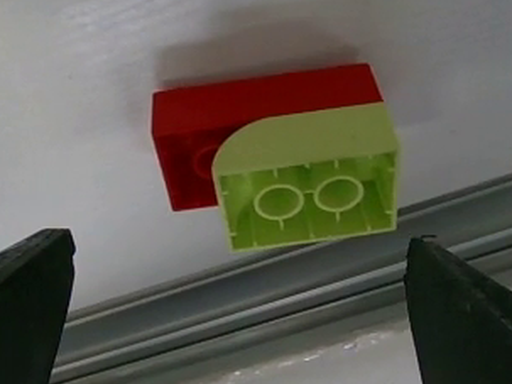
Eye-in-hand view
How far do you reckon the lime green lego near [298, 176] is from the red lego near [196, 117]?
It's about 3.3 centimeters.

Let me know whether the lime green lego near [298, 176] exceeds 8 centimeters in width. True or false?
False.

